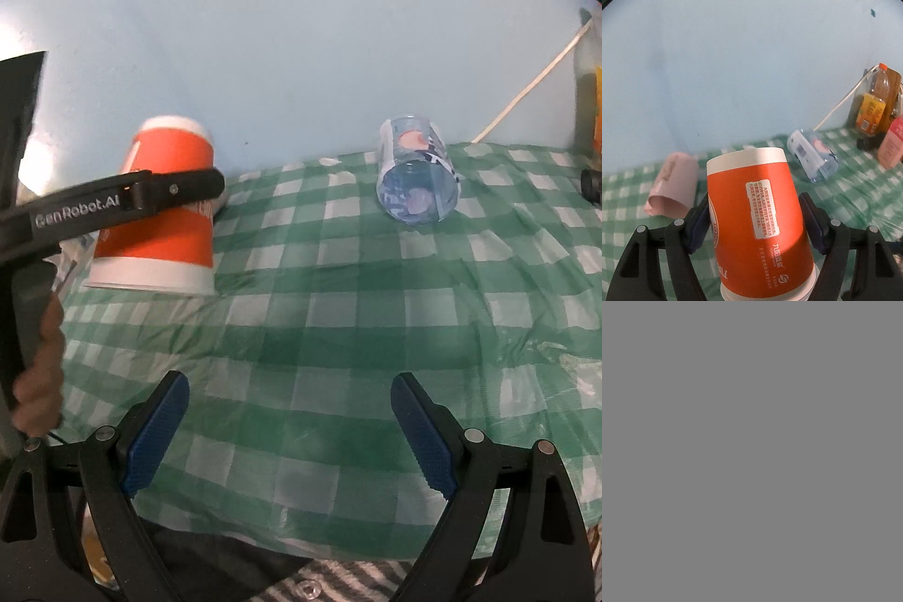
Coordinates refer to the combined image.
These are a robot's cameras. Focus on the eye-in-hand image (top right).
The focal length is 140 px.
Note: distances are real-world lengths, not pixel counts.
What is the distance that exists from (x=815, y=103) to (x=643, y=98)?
40.6 cm

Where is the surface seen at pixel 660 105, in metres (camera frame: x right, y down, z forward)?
(-0.183, -0.091, 0.230)

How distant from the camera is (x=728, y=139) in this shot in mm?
335

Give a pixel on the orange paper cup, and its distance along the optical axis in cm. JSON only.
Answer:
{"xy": [757, 220], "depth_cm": 6.8}

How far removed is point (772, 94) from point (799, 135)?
10.8cm

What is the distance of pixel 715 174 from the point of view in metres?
0.08

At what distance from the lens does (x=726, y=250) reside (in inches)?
2.62

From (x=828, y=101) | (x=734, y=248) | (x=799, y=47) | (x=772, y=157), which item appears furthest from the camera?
(x=828, y=101)

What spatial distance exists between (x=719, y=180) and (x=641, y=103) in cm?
26.6

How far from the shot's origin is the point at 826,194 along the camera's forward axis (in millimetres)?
238

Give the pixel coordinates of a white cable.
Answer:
(846, 97)

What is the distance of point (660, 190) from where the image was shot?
0.16 m

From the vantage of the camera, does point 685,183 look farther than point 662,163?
No

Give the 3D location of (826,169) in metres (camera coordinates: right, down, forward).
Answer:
(0.151, 0.037, 0.260)

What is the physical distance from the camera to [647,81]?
0.19 m

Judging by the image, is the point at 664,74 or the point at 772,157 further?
the point at 664,74

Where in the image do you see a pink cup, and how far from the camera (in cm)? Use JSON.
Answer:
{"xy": [674, 185], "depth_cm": 17.6}

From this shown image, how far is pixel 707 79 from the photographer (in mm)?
234

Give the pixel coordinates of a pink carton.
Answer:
(895, 141)

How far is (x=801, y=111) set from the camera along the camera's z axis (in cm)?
34.7

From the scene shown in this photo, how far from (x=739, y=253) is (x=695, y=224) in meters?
0.03

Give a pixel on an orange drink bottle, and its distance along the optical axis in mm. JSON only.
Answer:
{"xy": [872, 102], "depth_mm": 306}
